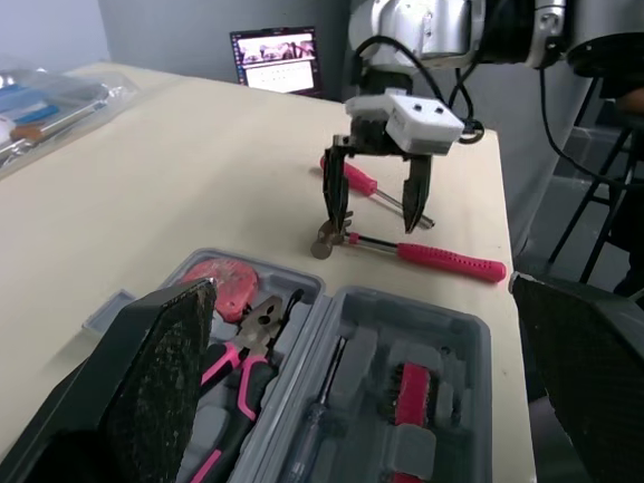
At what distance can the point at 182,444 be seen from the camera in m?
0.077

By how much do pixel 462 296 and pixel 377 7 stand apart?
0.800 feet

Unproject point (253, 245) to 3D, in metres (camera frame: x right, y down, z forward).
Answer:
(-0.064, 0.004, 0.413)

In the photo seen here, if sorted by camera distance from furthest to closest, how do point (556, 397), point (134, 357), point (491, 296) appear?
point (491, 296) → point (556, 397) → point (134, 357)

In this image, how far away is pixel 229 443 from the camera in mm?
239

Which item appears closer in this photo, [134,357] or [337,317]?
[134,357]

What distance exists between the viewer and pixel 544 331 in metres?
0.088

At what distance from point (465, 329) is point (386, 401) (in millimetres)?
91

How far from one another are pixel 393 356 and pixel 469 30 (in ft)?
0.855

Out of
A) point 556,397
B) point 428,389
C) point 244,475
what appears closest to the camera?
point 556,397

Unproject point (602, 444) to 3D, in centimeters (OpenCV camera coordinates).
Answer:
(4.5, 3.3, 7.0)

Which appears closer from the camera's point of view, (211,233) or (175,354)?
(175,354)

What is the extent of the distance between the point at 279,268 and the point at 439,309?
0.129m

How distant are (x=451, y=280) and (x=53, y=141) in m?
0.504

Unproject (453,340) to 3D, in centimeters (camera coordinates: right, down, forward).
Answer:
(9.7, 7.3, 32.2)

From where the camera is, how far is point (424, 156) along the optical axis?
1.156 feet

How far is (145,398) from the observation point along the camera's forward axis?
2.53 inches

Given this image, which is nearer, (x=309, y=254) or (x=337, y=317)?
(x=337, y=317)

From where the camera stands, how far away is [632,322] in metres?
0.069

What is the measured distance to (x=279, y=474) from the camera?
9.04 inches

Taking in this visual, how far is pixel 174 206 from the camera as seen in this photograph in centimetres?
46.3

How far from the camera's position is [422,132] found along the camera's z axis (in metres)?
0.303

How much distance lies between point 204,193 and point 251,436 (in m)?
0.309
